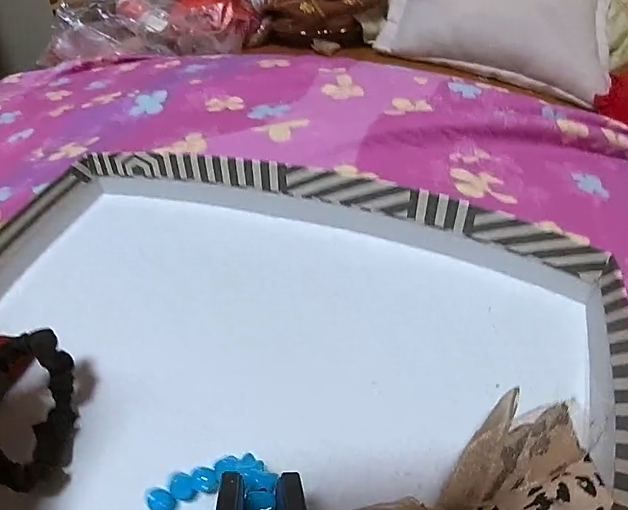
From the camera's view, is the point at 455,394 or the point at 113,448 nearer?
the point at 113,448

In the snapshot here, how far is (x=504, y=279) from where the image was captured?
0.221 m

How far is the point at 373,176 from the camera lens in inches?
12.05

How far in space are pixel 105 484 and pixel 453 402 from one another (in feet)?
0.467

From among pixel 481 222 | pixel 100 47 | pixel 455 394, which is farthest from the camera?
pixel 100 47

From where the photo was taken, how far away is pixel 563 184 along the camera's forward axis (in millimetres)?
318

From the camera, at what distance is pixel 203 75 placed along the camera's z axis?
523 mm

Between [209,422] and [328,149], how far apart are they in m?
0.220

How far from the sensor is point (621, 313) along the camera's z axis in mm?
167

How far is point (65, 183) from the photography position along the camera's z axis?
0.261 metres

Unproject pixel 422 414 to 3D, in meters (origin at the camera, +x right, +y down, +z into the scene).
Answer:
(0.044, 0.060, 0.163)

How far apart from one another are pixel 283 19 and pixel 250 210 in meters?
0.617

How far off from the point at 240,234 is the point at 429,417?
143 millimetres

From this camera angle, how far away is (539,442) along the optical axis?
0.120 m

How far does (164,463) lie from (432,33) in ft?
2.447

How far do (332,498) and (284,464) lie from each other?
0.072 ft

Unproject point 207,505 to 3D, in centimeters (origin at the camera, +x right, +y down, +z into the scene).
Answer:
(-3.6, 8.6, 13.3)

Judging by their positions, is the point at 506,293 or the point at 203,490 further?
the point at 506,293

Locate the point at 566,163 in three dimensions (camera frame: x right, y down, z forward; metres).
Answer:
(0.223, -0.095, 0.346)

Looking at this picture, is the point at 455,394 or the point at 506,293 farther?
the point at 506,293

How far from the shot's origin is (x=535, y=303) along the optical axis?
0.687 ft

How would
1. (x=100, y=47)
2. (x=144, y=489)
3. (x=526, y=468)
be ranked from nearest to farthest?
1. (x=526, y=468)
2. (x=144, y=489)
3. (x=100, y=47)

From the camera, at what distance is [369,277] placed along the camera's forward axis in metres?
0.220
